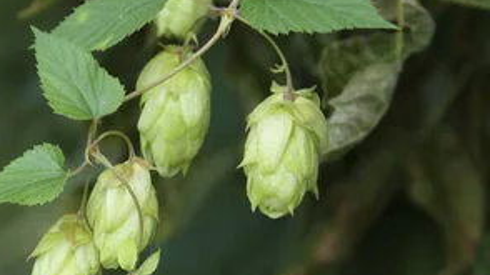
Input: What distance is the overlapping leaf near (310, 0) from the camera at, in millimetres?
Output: Maybe 614 mm.
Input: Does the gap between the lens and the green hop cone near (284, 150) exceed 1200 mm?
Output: no
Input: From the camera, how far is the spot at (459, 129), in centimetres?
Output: Depth: 83.3 cm.
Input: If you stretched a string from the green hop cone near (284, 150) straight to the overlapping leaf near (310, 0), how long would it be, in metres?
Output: ~0.044 m
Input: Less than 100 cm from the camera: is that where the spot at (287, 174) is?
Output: yes
